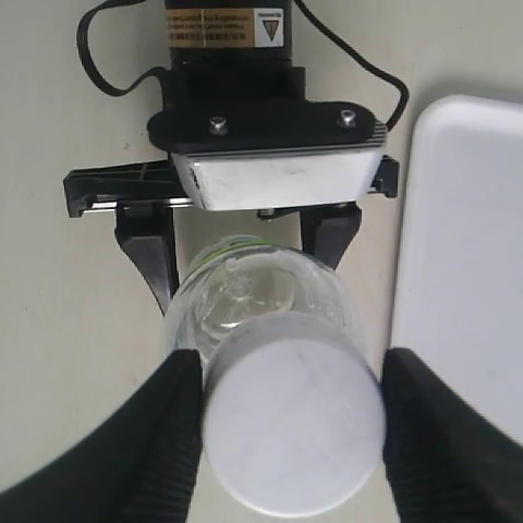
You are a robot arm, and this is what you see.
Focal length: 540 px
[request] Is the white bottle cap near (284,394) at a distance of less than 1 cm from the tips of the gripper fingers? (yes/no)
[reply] no
